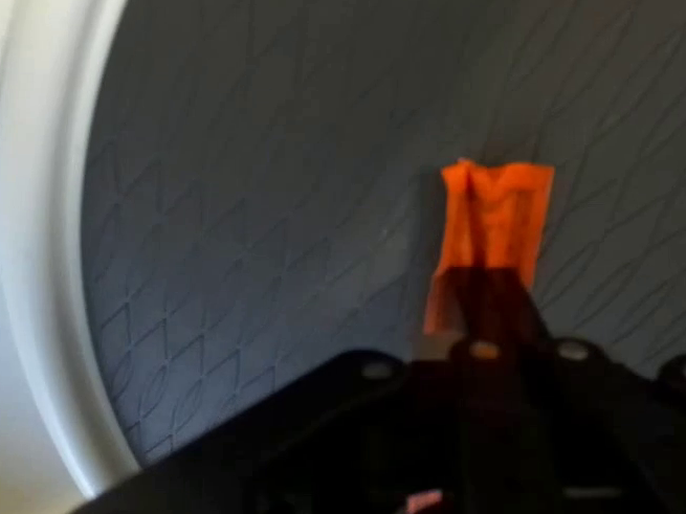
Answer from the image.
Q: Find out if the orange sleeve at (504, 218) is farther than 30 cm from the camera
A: no
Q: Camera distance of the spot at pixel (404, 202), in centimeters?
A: around 16.5 cm
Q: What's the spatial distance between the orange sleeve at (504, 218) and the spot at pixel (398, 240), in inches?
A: around 1.0 in
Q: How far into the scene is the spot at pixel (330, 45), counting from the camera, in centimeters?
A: around 14.6 cm
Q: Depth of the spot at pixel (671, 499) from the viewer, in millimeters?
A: around 86 mm
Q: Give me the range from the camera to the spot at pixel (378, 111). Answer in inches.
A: around 6.0 in
